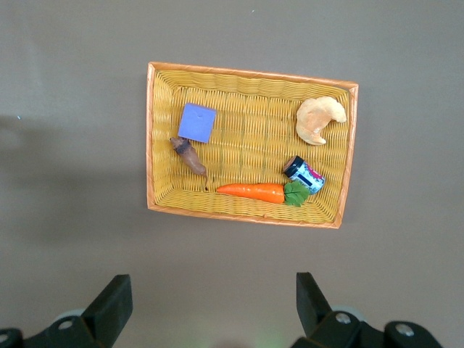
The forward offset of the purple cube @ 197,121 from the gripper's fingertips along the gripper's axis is 380 mm.
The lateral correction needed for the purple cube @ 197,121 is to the left.
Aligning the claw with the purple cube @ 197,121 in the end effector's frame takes 53 mm to the left and 118 mm up.
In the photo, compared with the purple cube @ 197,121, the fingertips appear lower.
